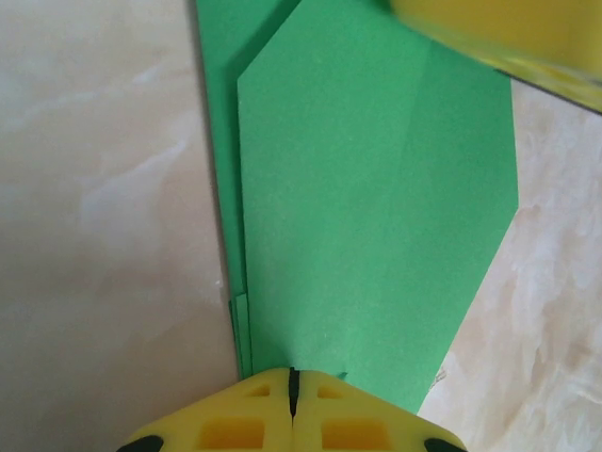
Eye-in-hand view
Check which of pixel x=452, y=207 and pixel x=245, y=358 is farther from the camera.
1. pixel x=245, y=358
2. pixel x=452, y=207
2
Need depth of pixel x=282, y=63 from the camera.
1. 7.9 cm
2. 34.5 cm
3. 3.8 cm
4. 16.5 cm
1
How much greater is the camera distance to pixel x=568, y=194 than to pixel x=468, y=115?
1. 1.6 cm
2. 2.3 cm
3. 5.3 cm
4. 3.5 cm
3
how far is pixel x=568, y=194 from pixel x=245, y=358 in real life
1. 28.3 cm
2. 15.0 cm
2
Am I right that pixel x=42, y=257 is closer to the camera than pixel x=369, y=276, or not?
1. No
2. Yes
2
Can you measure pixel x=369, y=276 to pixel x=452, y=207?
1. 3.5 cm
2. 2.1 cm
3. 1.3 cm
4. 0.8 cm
1
